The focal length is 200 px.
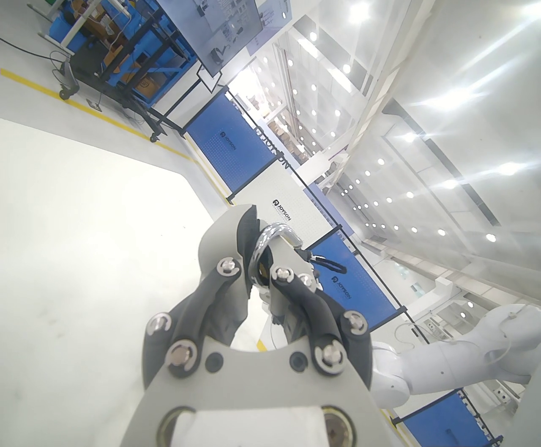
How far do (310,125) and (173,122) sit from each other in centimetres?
448.0

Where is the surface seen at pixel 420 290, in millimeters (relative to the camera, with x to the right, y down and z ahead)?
(4439, 1880, 5468)

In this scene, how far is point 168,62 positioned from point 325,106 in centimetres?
422.8

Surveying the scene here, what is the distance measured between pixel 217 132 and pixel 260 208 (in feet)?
4.864

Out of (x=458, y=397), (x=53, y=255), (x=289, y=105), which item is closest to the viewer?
(x=53, y=255)

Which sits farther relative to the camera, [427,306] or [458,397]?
[427,306]

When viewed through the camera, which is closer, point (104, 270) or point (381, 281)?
point (104, 270)

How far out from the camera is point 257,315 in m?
0.606

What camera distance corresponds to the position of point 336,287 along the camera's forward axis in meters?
3.039

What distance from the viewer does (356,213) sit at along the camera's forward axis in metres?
6.813

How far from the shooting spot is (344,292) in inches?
118.69

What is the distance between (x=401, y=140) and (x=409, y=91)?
105.7 cm

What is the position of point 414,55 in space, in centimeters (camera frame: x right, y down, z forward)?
(217.3, -238.8, 264.8)

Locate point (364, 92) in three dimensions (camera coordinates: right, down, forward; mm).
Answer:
(2058, -2617, 3935)

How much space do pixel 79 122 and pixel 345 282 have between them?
11.408 ft

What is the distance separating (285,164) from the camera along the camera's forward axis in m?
3.148

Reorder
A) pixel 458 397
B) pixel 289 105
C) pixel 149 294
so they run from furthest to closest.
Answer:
pixel 289 105 > pixel 458 397 > pixel 149 294

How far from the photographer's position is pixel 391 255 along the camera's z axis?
608.9cm

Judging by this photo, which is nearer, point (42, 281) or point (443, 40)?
point (42, 281)

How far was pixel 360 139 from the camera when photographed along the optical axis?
4.935 metres

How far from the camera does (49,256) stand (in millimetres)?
238

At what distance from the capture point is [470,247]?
410.6 centimetres

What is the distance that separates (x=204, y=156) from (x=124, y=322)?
11.764 ft
